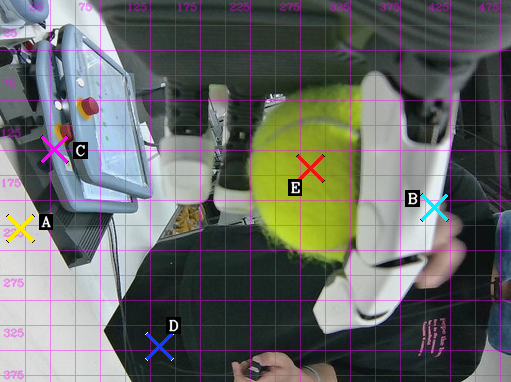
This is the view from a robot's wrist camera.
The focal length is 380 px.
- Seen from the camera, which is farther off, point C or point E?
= point C
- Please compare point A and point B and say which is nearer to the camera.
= point B
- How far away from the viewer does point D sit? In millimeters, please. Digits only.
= 809
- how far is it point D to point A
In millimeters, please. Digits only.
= 429
